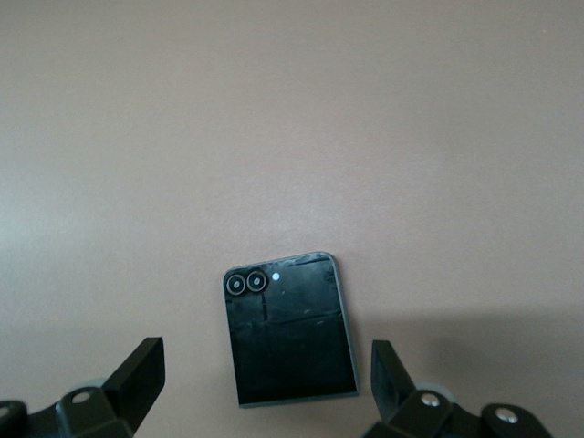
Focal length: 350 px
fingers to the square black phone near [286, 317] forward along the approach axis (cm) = 5.1
